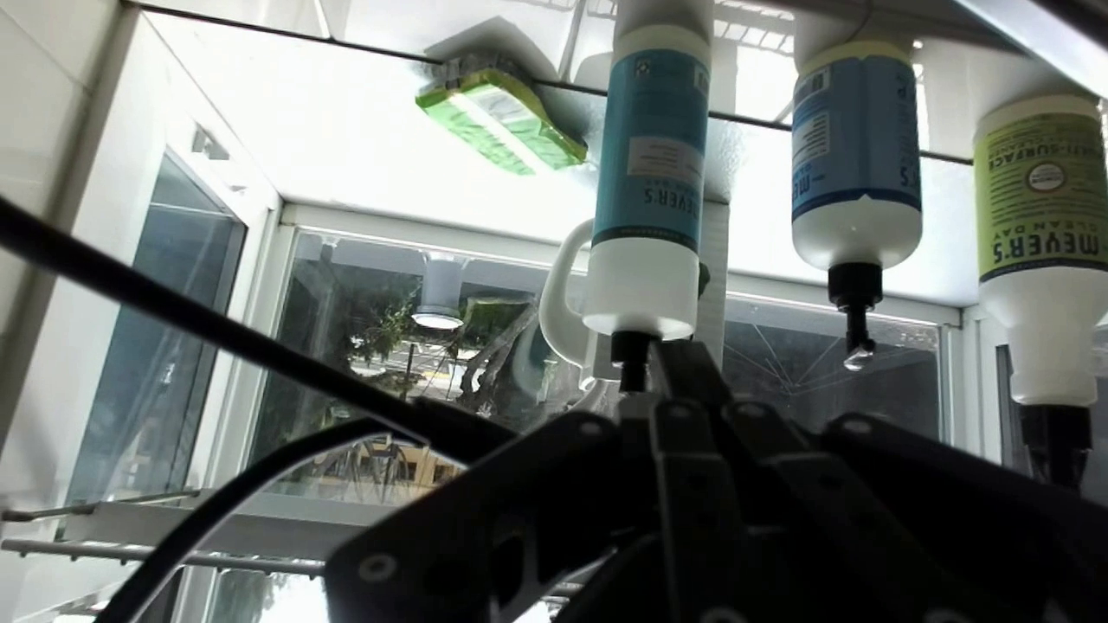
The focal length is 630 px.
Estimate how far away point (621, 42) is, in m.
0.37
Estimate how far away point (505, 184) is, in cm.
56.7
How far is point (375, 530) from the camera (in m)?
0.09
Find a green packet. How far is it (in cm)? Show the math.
Pixel: (502, 120)
Opposite edges: (439, 66), (572, 166)
Size in the image = √((572 - 439)² + (166 - 66)²) = 166 px
Real size ≈ 12.2 cm
Distance from the camera = focal length · real size / size in the image = 630 · 12.2 / 166 = 46.3 cm
